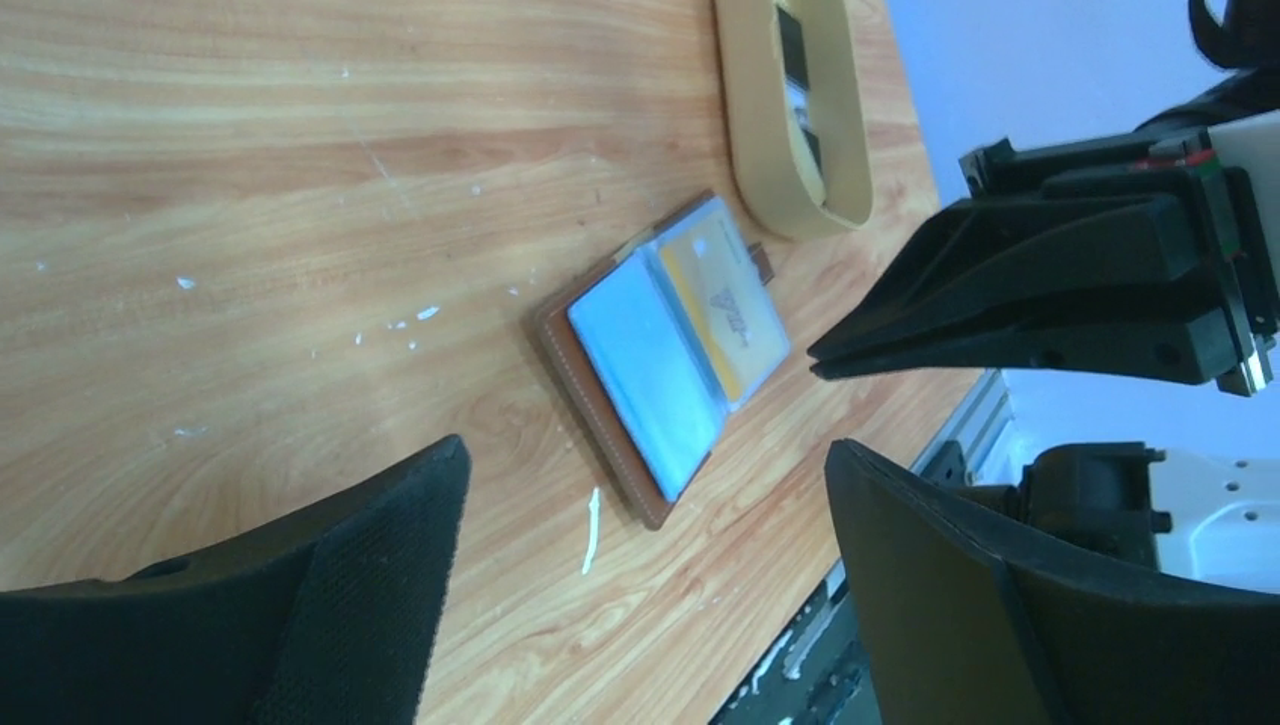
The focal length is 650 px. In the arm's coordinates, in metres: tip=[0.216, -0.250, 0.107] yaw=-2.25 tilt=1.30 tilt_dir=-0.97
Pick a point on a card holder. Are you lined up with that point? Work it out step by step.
Card holder: pixel (566, 355)
Going straight down, the gripper lands at: (433, 483)
Offset right in the image ≈ 0.040 m
Offset up in the image ≈ 0.052 m
Image right, in the arm's axes = (cos(yaw), sin(yaw)) = (cos(-2.25), sin(-2.25)) = (-0.628, -0.778)
Image up, in the arm's axes = (-sin(yaw), cos(yaw)) = (0.778, -0.628)
Move = offset right × image right + offset up × image up = 0.040 × (-0.628, -0.778) + 0.052 × (0.778, -0.628) = (0.015, -0.064) m
Goal = tip + move = (0.216, -0.250) + (0.015, -0.064) = (0.231, -0.314) m
Length of the move = √(0.015² + (-0.064)²) = 0.066 m
Lined up (within 0.02 m)? 0.066 ≥ 0.02, so no
